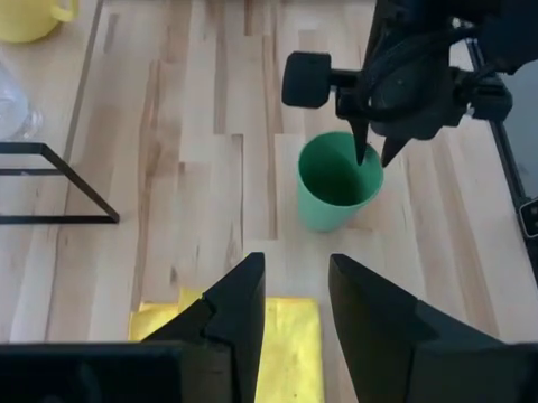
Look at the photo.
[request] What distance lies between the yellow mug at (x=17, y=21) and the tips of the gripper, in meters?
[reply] Around 0.398 meters to the yellow mug at (x=17, y=21).
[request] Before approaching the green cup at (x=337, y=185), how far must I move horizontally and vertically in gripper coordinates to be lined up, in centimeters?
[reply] To line the gripper up with the green cup at (x=337, y=185) in its own frame, it should move 7.8 centimeters to the right and 7.5 centimeters down.
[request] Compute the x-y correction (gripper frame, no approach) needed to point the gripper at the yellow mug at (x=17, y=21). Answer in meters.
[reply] It's 0.251 meters to the left and 0.104 meters up in the gripper's frame.
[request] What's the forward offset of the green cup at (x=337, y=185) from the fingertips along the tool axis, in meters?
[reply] 0.336 meters.
